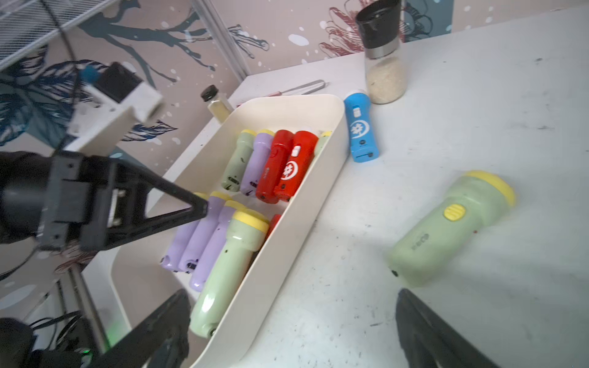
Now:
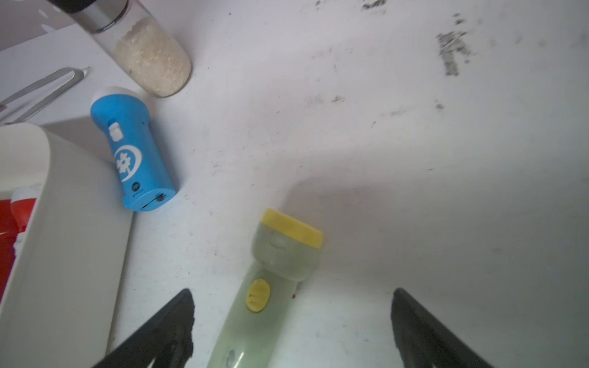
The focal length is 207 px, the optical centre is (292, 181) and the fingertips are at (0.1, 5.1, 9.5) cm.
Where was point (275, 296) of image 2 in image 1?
[467, 217]
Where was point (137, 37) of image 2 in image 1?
[389, 65]
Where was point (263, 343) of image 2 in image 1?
[450, 239]
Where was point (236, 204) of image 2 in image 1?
[424, 175]
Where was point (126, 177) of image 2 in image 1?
[357, 136]
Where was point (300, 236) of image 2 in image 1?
[499, 186]
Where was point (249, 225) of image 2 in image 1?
[432, 189]
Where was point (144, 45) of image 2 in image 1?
[392, 70]
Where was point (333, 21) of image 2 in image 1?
[554, 74]
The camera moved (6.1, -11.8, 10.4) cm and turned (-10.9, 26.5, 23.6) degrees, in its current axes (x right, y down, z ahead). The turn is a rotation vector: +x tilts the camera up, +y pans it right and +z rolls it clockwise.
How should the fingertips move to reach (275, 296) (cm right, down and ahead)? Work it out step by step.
Match in image 1: (467, 217)
Lens distortion: small
Corrected for the turn = (467, 217) rotated by (10.9, -26.5, -23.6) degrees = (338, 133)
Disparity in y = 133 - 296 = -163 px
Pixels from centre = 133 - 181 = -48 px
Depth = (focal length × move down - pixels from centre × move ahead) / disparity = (207 × (-11.8) - (-48) × 10.4) / (-163) = (-2442.6 - (-499.2)) / (-163) = -1943.4 / (-163) = 11.9 cm
Right of the camera ≈ -1.0 cm
Down from the camera ≈ 6.1 cm
Offset = (right, down, depth) - fingertips = (-1.0, 6.1, 11.9) - (0.1, 5.1, 9.5) = (-1.1, 1.0, 2.4) cm
Between the fingers? no
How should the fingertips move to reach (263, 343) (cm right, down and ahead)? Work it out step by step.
Match in image 1: (450, 239)
Lens distortion: small
Corrected for the turn = (450, 239) rotated by (10.9, -26.5, -23.6) degrees = (333, 155)
Disparity in y = 155 - 343 = -188 px
Pixels from centre = 155 - 181 = -26 px
Depth = (focal length × move down - pixels from centre × move ahead) / disparity = (207 × (-11.8) - (-26) × 10.4) / (-188) = (-2442.6 - (-270.4)) / (-188) = -2172.2 / (-188) = 11.6 cm
Right of the camera ≈ -1.7 cm
Down from the camera ≈ 8.5 cm
Offset = (right, down, depth) - fingertips = (-1.7, 8.5, 11.6) - (0.1, 5.1, 9.5) = (-1.8, 3.4, 2.1) cm
Between the fingers? no
